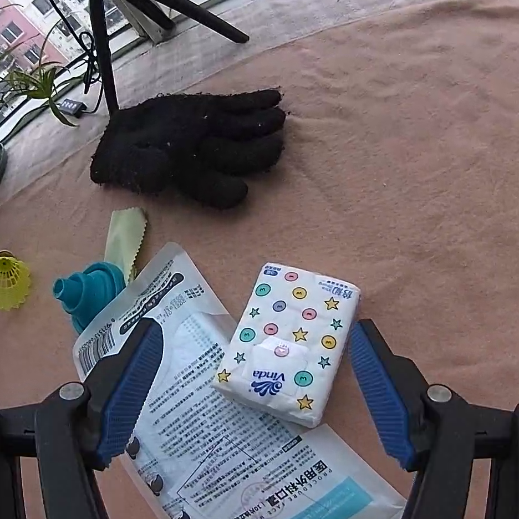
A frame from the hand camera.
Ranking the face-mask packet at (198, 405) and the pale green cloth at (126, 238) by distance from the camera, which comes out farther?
The pale green cloth is further away.
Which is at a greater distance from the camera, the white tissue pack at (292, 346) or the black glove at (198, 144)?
the black glove
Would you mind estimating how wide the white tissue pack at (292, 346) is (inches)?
About 2.0 in.
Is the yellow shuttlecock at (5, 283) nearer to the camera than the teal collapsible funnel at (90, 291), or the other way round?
The teal collapsible funnel, it seems.
